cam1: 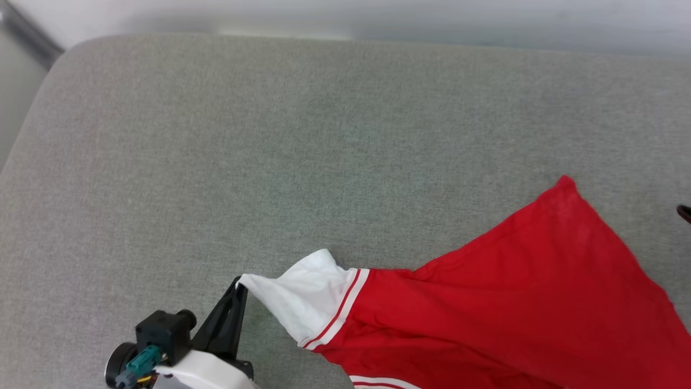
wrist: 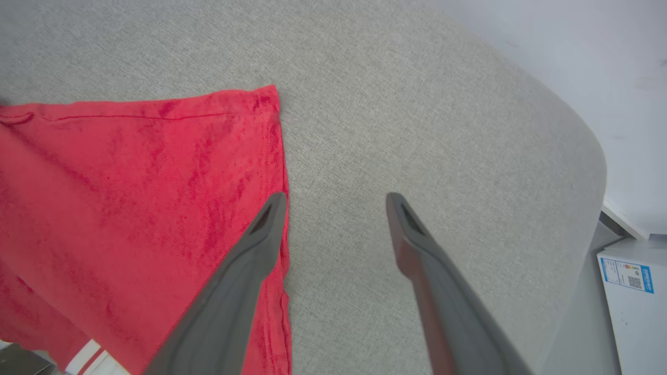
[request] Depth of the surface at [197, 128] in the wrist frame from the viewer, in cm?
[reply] Roughly 20.7 cm.
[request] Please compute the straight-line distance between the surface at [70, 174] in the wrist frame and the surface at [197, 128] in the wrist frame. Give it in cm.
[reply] Roughly 10.2 cm.
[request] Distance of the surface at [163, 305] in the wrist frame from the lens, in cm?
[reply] Roughly 18.9 cm.
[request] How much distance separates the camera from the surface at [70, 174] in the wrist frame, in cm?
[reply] Roughly 18.9 cm.
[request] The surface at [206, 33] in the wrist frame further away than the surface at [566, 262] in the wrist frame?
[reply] No.
